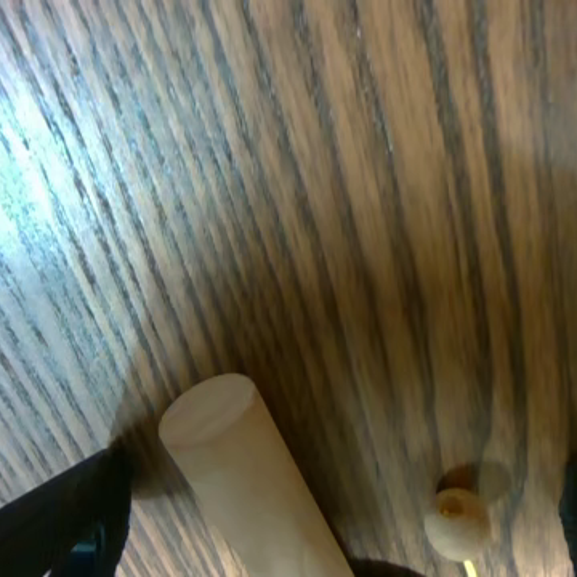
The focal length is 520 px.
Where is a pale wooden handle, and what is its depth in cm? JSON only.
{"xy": [220, 433], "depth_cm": 7.3}
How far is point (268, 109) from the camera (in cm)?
7.0
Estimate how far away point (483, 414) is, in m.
0.09
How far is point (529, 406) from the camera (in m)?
0.09
